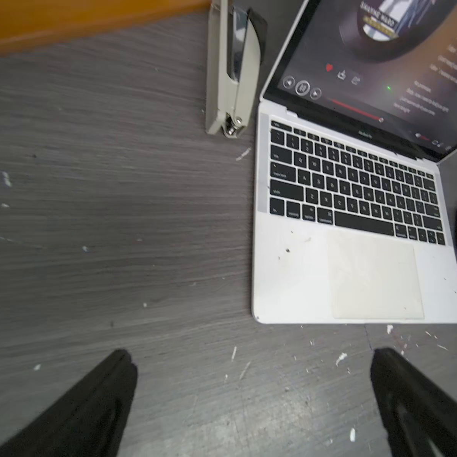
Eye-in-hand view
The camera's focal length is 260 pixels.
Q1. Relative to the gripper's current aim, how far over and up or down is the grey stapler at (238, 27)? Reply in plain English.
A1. To line the gripper up with the grey stapler at (238, 27), it should move 1.0 centimetres left and 13.3 centimetres up.

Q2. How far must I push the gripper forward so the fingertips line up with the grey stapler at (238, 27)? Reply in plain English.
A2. For the fingertips to be even with the grey stapler at (238, 27), the arm must advance 24.1 centimetres.

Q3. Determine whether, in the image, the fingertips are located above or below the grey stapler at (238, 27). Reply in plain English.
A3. The fingertips appear below the grey stapler at (238, 27) in the image.

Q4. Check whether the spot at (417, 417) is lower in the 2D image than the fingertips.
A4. Yes.

